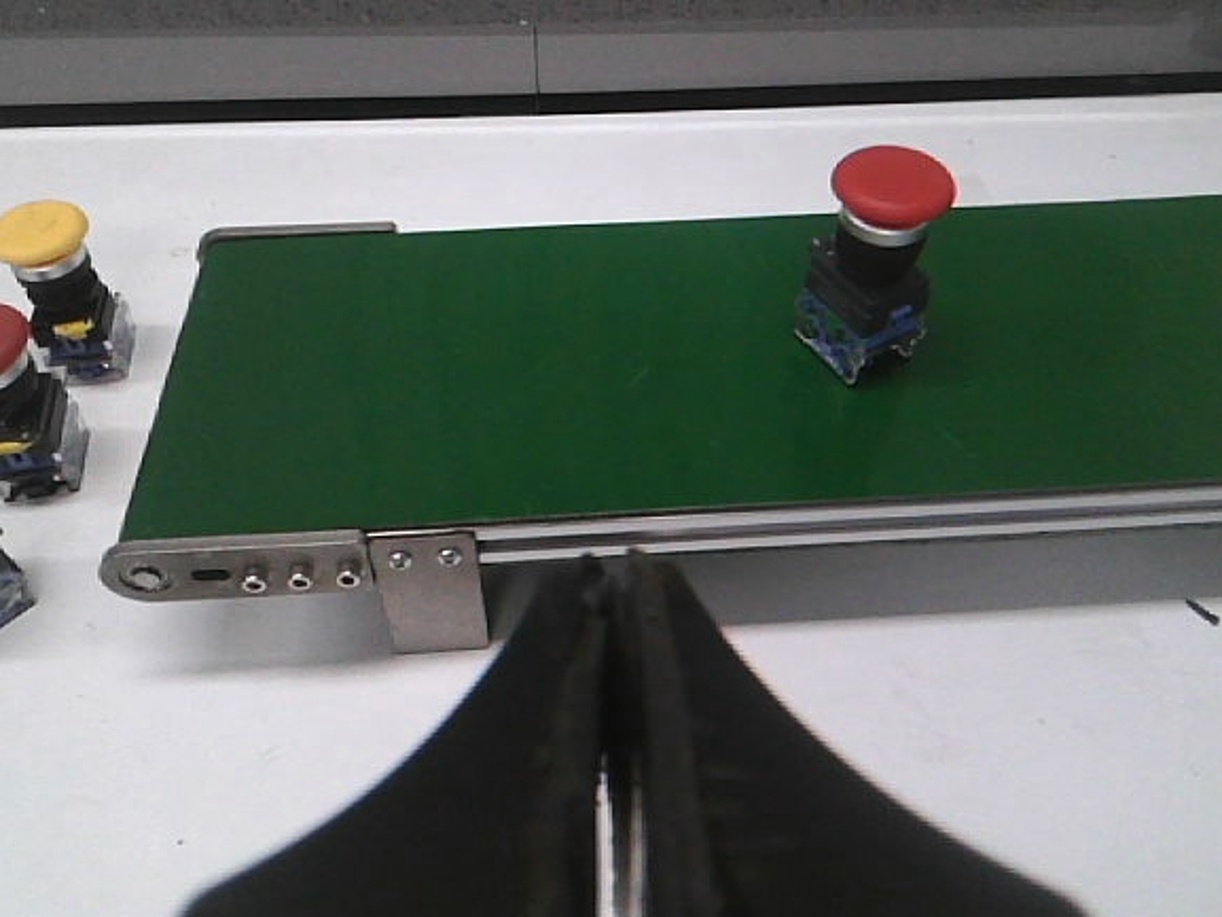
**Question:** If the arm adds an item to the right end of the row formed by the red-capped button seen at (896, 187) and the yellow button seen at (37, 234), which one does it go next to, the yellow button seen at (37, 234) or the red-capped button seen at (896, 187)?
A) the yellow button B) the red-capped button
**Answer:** B) the red-capped button

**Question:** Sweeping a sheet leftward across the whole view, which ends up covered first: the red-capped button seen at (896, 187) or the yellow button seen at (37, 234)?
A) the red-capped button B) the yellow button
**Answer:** A) the red-capped button

